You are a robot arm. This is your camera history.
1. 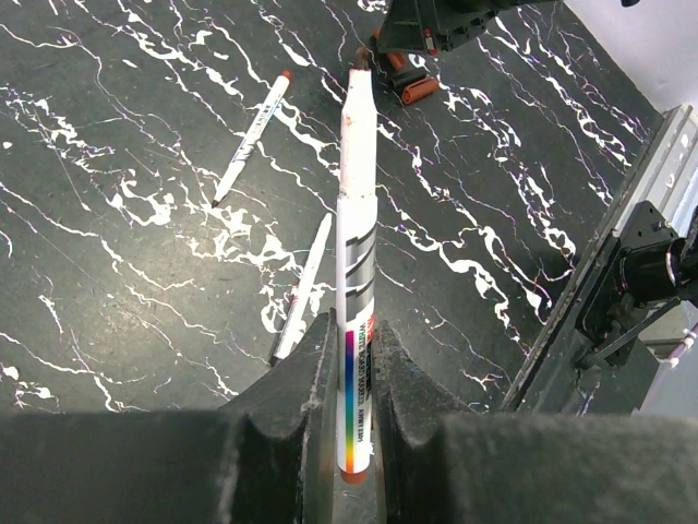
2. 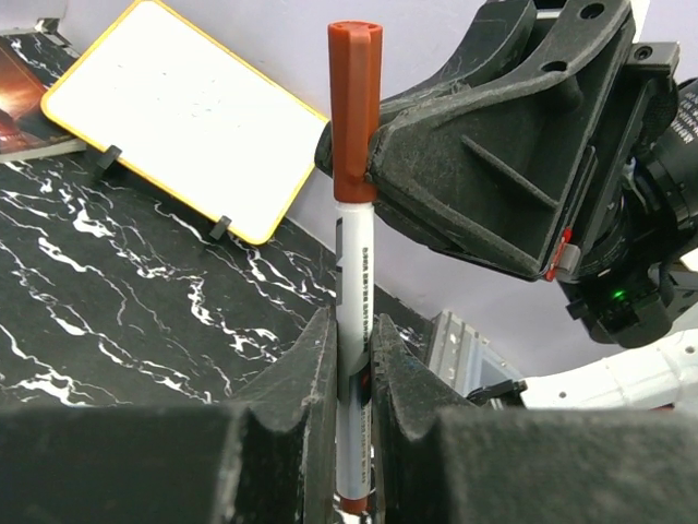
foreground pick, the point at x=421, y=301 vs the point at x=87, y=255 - The point at x=87, y=255.
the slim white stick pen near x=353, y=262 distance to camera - 4.7 inches.
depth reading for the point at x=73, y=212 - 19.9 inches.
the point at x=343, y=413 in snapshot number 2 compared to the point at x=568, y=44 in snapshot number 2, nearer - The point at x=343, y=413 in snapshot number 2.
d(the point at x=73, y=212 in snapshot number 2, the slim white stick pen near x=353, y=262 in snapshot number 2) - 19.2 inches.
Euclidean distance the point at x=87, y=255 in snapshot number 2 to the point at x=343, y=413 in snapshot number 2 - 17.4 inches.
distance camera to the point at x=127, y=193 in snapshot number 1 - 13.1 inches.
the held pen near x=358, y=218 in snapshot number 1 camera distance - 4.5 inches.
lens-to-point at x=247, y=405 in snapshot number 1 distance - 3.1 inches.
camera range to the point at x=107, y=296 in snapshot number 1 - 12.4 inches.
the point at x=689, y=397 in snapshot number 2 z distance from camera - 16.3 inches.
